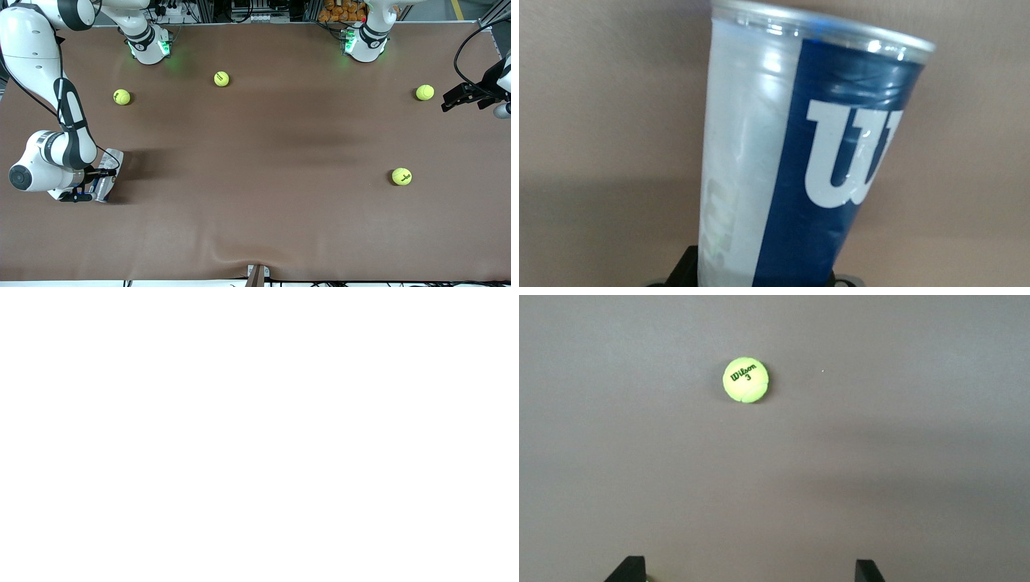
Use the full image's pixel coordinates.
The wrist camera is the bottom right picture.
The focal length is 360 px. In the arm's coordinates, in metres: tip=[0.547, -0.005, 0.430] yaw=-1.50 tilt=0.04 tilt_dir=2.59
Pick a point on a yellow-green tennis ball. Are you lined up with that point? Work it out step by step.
Yellow-green tennis ball: pixel (745, 379)
Going straight down, the gripper lands at: (773, 449)
Gap right in the image ~ -0.037 m
Gap up in the image ~ 0.113 m
Image right, in the arm's axes = (cos(yaw), sin(yaw)) = (cos(-1.50), sin(-1.50)) = (0.071, -0.997)
Image up, in the arm's axes = (-sin(yaw), cos(yaw)) = (0.997, 0.071)
Move = gap right * image right + gap up * image up = -0.037 * (0.071, -0.997) + 0.113 * (0.997, 0.071) = (0.110, 0.045) m
Target = tip + move = (0.547, -0.005) + (0.110, 0.045) = (0.657, 0.040) m
Length of the move = sqrt(0.110**2 + 0.045**2) = 0.119 m
Lined up (within 0.02 m)? 0.119 >= 0.02, so no
